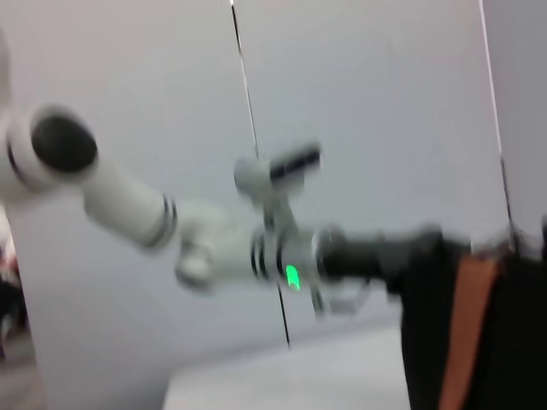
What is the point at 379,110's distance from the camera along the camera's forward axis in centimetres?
85.2

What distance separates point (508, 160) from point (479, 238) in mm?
139

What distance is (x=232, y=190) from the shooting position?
83.5 centimetres

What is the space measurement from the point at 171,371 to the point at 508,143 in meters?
0.665

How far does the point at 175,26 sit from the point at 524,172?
0.596m

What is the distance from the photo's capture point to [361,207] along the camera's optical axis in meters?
0.860

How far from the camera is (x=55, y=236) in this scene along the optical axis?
81.5cm

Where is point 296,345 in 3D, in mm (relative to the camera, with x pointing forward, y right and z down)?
(809, 26, 217)

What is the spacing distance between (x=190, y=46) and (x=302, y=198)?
0.980 ft

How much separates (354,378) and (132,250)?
39.9 centimetres

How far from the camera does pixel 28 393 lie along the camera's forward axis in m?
2.827

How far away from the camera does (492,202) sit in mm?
882

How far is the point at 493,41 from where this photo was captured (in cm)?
84.7

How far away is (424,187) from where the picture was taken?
869 mm

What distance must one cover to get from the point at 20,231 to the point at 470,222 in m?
0.728

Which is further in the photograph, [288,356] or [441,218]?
[441,218]

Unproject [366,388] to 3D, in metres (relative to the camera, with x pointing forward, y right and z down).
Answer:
(0.619, 0.103, 0.216)

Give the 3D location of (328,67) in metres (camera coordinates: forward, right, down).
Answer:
(0.839, 0.080, -0.224)

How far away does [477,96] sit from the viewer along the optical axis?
34.14 inches
